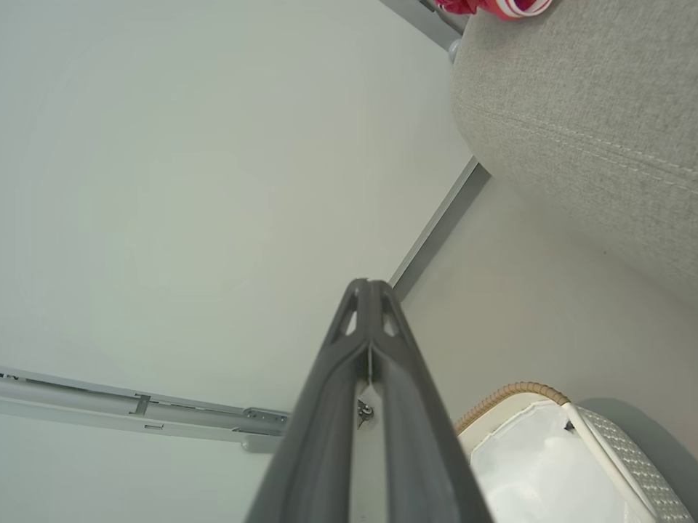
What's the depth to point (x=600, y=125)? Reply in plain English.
The depth is 192 mm.
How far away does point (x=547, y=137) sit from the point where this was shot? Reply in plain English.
Maybe 236 mm.
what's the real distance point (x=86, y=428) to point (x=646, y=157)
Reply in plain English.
Around 944 mm.
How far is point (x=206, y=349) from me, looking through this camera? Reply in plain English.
It's about 842 mm away.
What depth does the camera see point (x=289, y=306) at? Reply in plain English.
Roughly 820 mm from the viewpoint.
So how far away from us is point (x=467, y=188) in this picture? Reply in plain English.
Approximately 780 mm.
